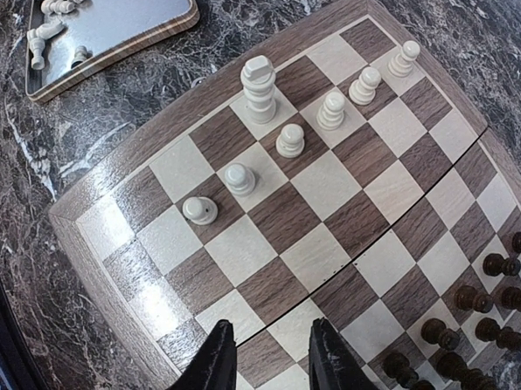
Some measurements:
sideways + vertical offset from gripper axis to the tray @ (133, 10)
Reply in plain English. -> Jog 5.0 in to the left and 5.2 in up.
Determine the left-right offset of the board @ (360, 233) from the fingertips. Reply in plain English. -> From here, 2.0 in to the right.
Robot, how far forward along the tool axis is the board @ (360, 233) from your fingertips? Reply in plain English. -> 2.9 in forward.
